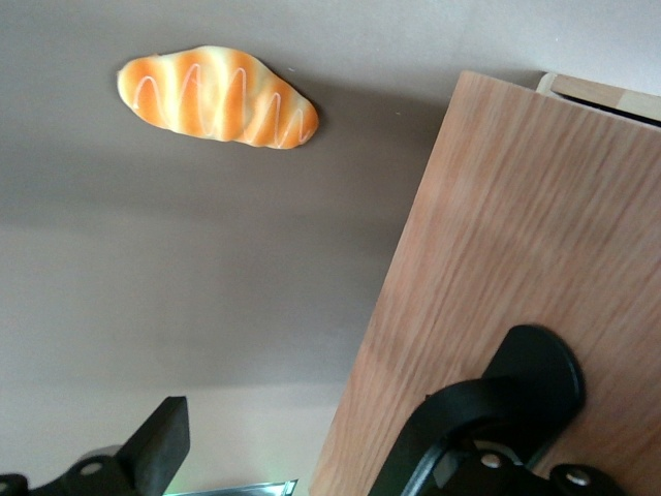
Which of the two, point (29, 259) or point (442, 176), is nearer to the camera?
point (442, 176)

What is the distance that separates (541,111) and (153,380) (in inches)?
17.05

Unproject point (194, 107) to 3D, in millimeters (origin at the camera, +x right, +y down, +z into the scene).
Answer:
(-92, -96, 263)

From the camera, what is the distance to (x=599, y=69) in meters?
0.37

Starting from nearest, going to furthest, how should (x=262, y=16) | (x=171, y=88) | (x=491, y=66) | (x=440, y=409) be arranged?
(x=440, y=409), (x=171, y=88), (x=262, y=16), (x=491, y=66)

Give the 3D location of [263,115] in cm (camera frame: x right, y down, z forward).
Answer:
(-4.9, -9.7, 28.0)

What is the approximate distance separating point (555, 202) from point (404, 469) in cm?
9.8

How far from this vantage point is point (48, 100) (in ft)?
0.88

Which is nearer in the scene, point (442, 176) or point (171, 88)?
point (442, 176)

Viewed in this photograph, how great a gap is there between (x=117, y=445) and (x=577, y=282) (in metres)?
0.52

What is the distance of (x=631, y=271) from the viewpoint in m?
0.11

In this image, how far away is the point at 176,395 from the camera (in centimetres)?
44.4

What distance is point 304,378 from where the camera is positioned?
0.49 meters

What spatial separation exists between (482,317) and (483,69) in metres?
0.28

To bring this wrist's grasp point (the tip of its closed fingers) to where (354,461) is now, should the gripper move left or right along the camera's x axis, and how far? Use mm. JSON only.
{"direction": "right", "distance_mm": 23}

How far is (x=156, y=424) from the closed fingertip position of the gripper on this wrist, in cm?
5.9

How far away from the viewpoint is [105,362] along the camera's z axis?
395mm

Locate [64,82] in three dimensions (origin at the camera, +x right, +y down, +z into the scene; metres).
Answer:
(-0.180, -0.115, 0.265)

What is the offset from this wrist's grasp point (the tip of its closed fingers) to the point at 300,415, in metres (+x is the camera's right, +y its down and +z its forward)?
(-0.032, 0.160, 0.360)

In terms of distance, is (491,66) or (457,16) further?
(491,66)

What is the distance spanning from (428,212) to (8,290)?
0.35 metres

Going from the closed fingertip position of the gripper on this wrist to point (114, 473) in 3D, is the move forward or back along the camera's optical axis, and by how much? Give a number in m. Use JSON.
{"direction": "back", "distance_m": 0.065}

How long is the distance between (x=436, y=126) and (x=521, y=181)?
0.24 meters

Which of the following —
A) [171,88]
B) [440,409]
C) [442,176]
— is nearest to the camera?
[440,409]

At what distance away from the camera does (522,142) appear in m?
0.14

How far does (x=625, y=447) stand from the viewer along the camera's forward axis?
0.10 m

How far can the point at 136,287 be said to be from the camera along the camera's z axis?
36.1cm
